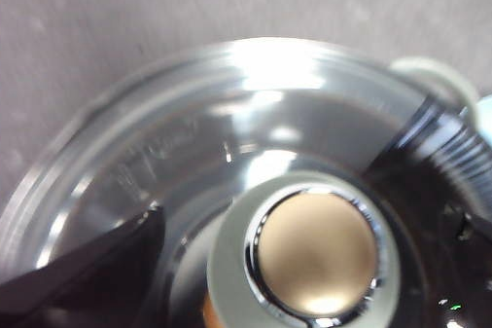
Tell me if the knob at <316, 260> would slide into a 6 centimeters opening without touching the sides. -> Yes
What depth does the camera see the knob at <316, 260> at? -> 14.5 centimeters
